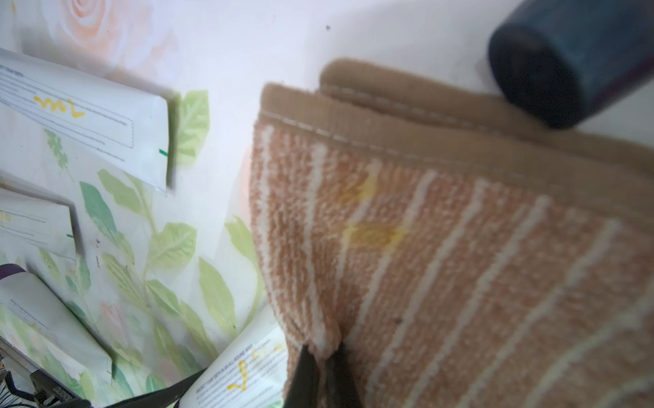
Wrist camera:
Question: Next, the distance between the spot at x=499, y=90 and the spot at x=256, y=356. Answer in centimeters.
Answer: 14.6 cm

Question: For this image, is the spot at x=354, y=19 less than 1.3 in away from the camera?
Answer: no

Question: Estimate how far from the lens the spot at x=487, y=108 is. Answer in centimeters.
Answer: 6.7 cm

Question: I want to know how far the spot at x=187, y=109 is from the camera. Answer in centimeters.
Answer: 11.8 cm

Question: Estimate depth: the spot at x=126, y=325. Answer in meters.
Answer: 0.203 m

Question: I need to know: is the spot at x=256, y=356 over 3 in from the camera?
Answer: yes

